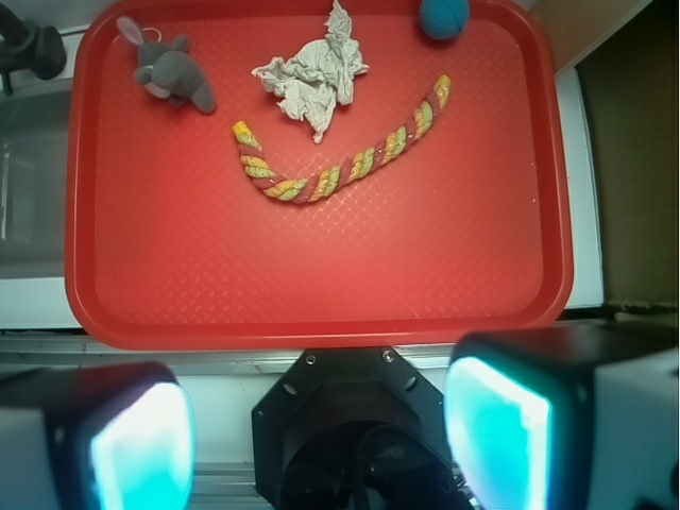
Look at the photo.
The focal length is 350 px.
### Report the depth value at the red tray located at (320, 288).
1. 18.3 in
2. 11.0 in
2.

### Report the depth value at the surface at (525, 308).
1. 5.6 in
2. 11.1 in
2.

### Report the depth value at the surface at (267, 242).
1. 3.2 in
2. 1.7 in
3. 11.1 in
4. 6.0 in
3.

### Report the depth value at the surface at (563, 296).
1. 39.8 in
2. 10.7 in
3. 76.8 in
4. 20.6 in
2.

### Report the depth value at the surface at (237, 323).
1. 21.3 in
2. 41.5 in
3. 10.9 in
3.

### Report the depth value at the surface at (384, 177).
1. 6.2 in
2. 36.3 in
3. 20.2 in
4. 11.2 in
4.

